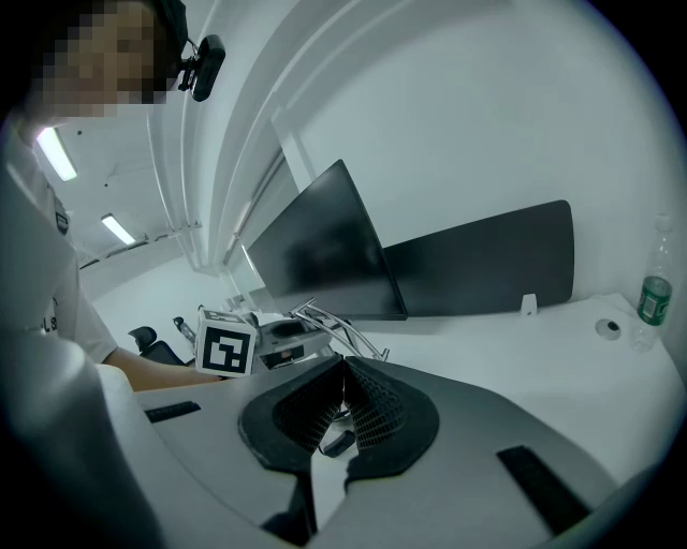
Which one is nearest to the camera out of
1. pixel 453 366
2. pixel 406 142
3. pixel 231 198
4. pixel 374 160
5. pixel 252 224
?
pixel 453 366

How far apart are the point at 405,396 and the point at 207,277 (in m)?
4.385

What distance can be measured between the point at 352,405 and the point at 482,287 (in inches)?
16.09

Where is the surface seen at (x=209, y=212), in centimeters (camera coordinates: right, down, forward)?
(-151.0, -68.6, 144.7)

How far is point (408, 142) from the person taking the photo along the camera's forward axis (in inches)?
13.75

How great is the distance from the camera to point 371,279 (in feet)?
1.150

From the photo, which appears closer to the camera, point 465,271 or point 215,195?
point 465,271

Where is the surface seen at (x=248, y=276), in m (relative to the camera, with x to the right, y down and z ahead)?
(-1.475, 0.032, 2.278)

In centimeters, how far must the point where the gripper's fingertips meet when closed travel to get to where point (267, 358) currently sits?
13.9

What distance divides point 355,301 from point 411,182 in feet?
1.180

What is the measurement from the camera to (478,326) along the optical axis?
33.1 cm

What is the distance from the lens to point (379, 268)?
0.328 metres

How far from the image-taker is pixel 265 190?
1.151 meters

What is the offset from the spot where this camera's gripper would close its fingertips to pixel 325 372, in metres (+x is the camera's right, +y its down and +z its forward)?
(-0.004, 0.003, -0.023)

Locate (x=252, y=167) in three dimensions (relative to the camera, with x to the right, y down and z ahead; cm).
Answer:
(-63.0, -72.9, 90.9)

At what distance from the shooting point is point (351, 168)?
0.483 metres

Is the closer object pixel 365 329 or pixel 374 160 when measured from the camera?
pixel 374 160

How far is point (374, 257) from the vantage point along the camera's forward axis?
1.062 ft

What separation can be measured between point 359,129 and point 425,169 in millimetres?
250

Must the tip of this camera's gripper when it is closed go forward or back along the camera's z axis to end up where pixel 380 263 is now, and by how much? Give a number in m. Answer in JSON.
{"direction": "forward", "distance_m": 0.214}

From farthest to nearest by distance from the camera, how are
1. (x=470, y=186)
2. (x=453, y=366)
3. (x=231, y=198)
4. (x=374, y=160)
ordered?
(x=231, y=198) → (x=374, y=160) → (x=470, y=186) → (x=453, y=366)

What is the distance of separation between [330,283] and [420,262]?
0.247 m

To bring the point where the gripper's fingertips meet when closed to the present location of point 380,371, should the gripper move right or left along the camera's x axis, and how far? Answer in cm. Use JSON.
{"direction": "right", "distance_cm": 2.7}

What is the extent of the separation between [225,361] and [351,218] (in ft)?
0.996

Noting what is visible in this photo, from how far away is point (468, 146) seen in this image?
27.0cm

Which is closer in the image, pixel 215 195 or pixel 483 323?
pixel 483 323

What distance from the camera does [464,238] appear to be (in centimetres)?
31.5
